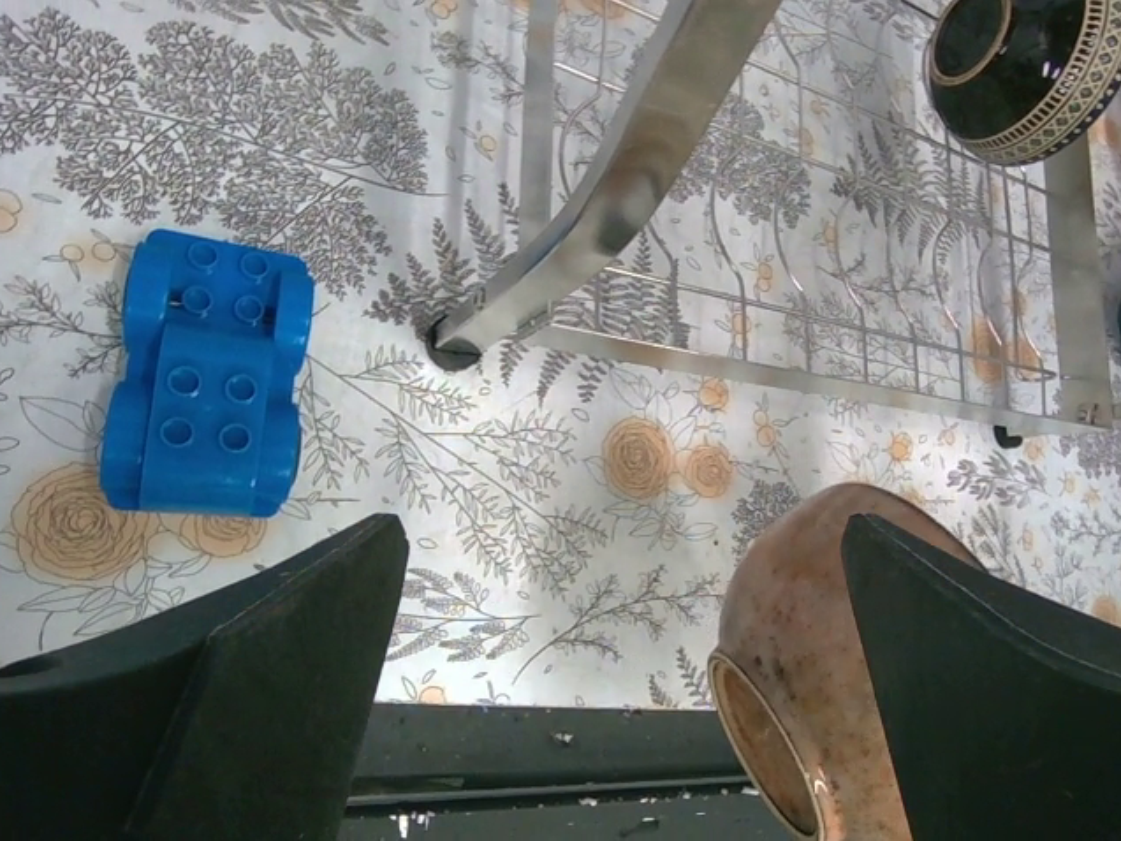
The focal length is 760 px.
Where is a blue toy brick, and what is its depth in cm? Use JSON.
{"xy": [217, 303], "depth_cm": 25.8}
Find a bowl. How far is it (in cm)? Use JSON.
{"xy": [1032, 57], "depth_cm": 37.9}
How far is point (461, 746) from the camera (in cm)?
30.4
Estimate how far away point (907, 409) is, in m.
0.421
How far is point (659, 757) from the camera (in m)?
0.348
